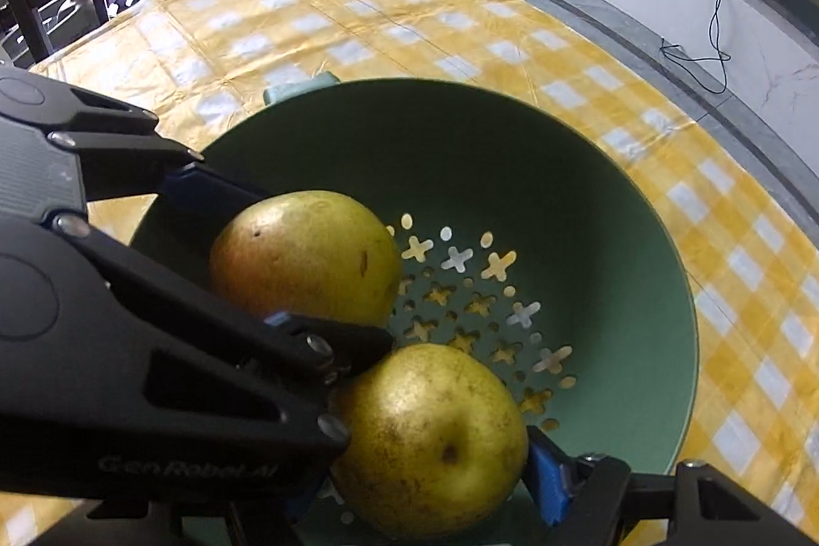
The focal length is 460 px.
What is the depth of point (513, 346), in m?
0.223
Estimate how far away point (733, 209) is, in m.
0.289
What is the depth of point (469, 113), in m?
0.185
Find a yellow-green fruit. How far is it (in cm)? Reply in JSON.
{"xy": [437, 449], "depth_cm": 10.5}
